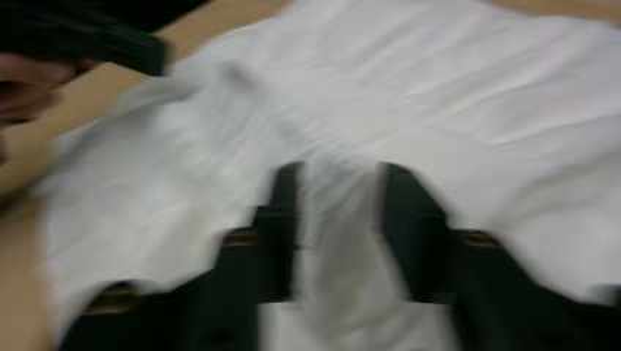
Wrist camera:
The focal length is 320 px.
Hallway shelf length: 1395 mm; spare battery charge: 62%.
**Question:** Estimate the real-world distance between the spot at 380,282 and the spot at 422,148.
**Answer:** approx. 4.2 inches

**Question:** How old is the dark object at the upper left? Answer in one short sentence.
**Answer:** I can't tell its age from the photo.

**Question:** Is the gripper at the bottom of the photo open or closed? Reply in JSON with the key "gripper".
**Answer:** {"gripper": "open"}

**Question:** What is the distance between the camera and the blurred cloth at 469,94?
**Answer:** approx. 10.2 inches

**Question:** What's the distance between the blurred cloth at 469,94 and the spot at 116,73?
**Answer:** approx. 17.0 inches

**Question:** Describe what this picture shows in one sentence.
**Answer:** A blurry view of a wrinkled white cloth spread over a tan surface, with black gripper fingers reaching in from the bottom.

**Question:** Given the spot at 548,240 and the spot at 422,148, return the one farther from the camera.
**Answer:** the spot at 422,148

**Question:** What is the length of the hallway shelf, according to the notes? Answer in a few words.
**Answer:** 1395 mm

